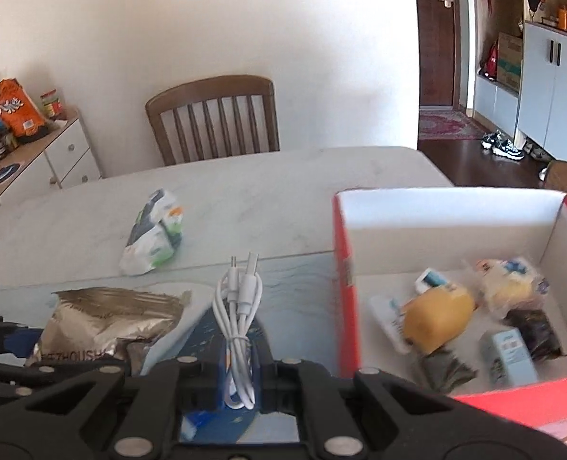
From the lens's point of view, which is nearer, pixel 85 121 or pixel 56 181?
pixel 56 181

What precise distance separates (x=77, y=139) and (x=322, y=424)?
1368mm

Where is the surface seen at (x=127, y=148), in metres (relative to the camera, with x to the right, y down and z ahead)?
(-0.599, -0.332, 1.278)

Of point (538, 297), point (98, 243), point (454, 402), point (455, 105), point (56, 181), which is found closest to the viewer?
point (454, 402)

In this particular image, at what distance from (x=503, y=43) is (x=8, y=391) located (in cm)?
294.8

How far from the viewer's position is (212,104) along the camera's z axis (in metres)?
1.207

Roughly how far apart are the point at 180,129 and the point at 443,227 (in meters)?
1.095

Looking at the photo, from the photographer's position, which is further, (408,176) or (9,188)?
(9,188)

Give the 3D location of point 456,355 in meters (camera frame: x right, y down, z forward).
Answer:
(0.169, 0.115, 0.297)

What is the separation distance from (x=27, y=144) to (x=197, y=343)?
1.107 m

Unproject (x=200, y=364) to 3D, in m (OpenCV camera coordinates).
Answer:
(-0.025, 0.041, 0.101)

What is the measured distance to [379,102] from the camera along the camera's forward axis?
1255mm

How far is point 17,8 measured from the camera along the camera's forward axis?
2.786 feet

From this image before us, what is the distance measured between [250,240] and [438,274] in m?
0.241

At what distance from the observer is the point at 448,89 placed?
2775 mm

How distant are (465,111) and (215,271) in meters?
3.070

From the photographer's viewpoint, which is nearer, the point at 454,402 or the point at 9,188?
the point at 454,402

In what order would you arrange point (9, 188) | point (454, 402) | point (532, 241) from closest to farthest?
point (454, 402)
point (532, 241)
point (9, 188)

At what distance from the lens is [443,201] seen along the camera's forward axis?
0.333 metres

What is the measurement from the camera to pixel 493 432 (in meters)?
0.052

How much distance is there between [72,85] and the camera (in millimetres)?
1090

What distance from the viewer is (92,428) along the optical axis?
56mm

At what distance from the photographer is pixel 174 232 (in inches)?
18.66
